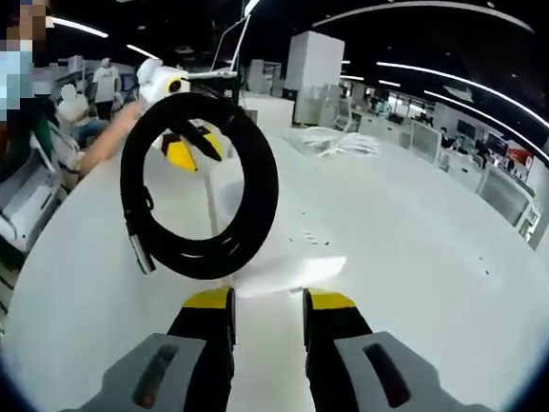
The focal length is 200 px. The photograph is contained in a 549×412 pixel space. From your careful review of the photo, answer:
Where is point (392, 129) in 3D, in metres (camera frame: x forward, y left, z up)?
(2.140, -1.535, 0.977)

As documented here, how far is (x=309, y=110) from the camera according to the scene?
4102mm

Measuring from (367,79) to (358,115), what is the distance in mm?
2503

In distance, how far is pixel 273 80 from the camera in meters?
4.59

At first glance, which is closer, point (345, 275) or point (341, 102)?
point (345, 275)

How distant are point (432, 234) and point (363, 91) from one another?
516.6 centimetres

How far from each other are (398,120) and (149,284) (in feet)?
13.28

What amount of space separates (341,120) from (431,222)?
327.9 centimetres

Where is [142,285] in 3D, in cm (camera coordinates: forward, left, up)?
(12.8, 10.8, -6.6)

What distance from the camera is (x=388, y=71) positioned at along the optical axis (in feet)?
11.63

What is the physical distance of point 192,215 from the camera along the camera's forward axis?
0.22 metres

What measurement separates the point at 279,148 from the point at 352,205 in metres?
0.24

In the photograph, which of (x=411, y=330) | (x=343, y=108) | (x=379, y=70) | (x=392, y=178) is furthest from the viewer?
(x=379, y=70)

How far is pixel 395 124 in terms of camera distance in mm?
2346

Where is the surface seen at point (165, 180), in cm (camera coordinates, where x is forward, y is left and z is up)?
(27.5, 16.8, 3.9)

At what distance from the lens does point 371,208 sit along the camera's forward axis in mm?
280

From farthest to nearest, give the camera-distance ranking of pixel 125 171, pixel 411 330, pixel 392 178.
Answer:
pixel 392 178
pixel 411 330
pixel 125 171

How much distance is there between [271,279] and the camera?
14.3cm

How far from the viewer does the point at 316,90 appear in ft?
12.82

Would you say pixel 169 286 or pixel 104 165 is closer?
pixel 169 286

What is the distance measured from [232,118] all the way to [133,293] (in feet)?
0.49

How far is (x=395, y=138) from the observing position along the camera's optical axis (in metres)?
2.11

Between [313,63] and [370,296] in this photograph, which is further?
[313,63]
